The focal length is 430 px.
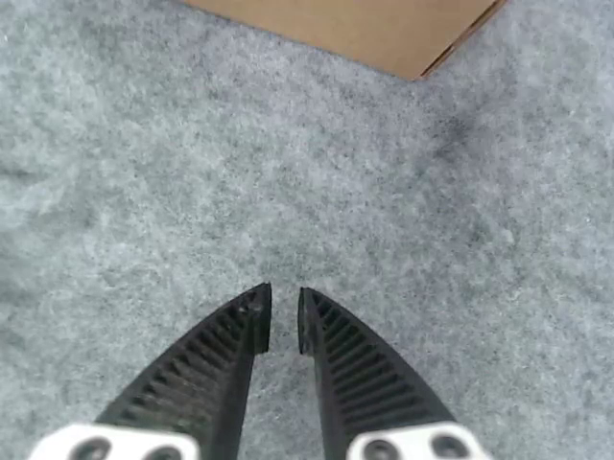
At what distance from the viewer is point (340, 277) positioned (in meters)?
0.21

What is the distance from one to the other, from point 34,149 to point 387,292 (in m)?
0.17

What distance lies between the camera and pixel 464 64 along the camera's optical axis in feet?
0.75

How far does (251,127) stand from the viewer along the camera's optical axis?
20.6cm

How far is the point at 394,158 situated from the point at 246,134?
2.92 inches

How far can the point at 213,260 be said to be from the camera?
19.8 centimetres

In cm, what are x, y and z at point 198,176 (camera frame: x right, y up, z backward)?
(-4.8, 2.2, -20.0)

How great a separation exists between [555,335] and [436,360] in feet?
0.22

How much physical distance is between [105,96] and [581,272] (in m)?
0.25

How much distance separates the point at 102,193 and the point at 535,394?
233 mm

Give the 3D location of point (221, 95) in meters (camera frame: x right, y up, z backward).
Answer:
(-0.038, 0.061, -0.204)

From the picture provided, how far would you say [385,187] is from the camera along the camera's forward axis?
21.5cm

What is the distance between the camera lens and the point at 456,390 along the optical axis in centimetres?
21.5

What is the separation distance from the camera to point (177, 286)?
7.74 inches

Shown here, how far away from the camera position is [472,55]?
22.9 cm

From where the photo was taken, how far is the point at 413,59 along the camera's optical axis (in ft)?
0.66

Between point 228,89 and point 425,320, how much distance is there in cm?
14.6

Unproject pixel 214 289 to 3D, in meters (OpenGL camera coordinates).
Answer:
(-0.040, -0.030, -0.199)
